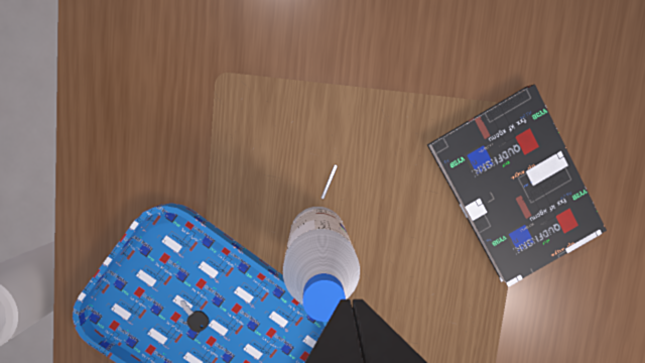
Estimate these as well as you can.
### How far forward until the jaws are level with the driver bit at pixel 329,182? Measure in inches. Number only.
10.8

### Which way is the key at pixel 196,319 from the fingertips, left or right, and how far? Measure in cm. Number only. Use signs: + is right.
-15.9

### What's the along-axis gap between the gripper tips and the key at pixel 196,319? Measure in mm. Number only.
266

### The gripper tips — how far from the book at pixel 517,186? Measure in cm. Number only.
34.5

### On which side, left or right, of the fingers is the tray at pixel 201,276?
left

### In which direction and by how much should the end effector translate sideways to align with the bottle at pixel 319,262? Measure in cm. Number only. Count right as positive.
-1.2

